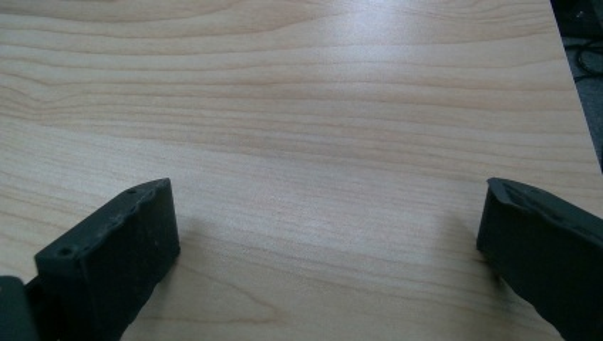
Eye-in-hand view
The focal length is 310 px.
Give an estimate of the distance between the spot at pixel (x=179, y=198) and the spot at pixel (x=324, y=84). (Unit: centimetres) ~6.9 cm
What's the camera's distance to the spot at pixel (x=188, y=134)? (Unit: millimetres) ~114 mm
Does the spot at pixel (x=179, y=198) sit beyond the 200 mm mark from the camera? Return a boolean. False
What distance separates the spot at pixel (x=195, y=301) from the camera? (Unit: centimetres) ~8.8 cm
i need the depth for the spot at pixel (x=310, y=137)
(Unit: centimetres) ~11.2 cm
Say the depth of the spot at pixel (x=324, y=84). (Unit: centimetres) ~12.3 cm
